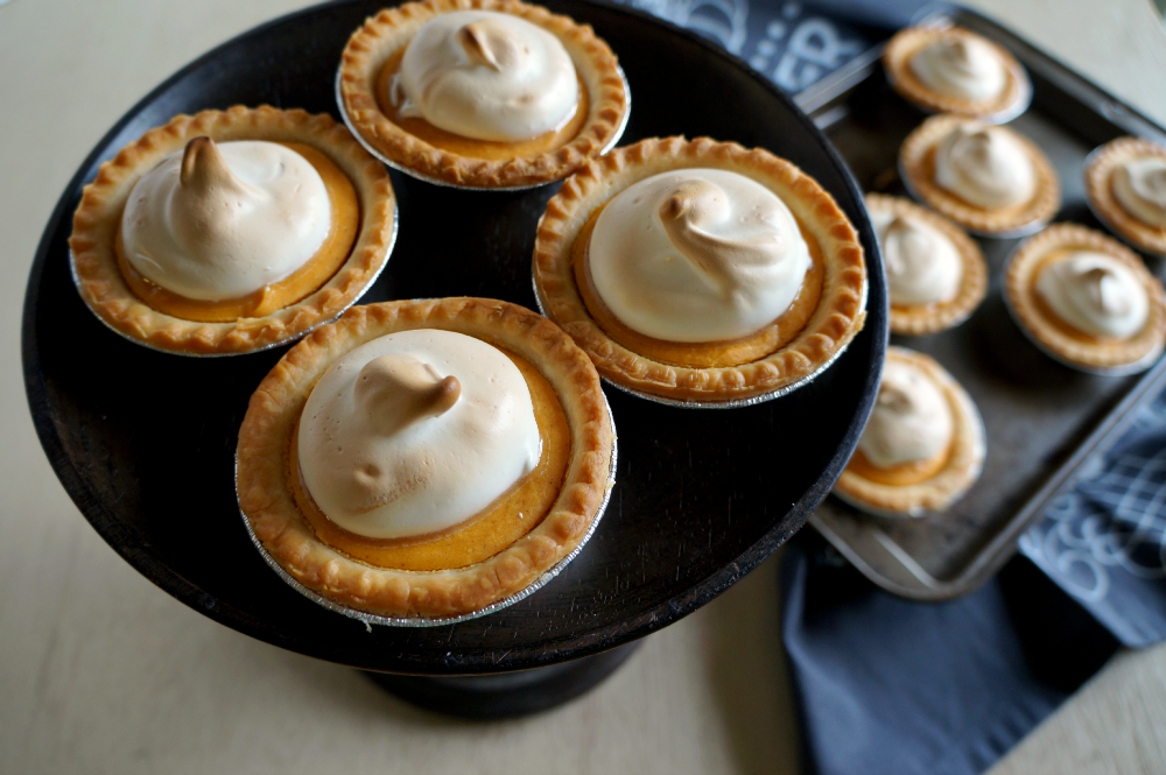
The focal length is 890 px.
* **distance the mini pie located at 426,456 to the meringue topping located at 416,434 (centimeters):** 0.5
* **d(the surface at 137,322, the surface at 426,488) (centimeters):** 8.7
* **camera range to the surface at 426,488 (centimeters):** 18.5
